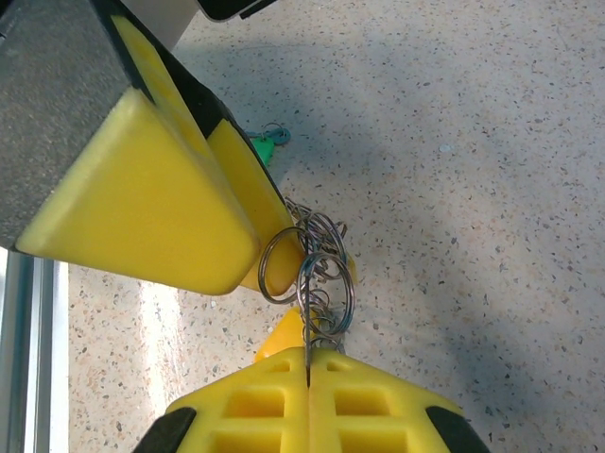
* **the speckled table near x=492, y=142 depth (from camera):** 26cm
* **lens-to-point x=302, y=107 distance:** 30cm
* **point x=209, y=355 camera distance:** 22cm
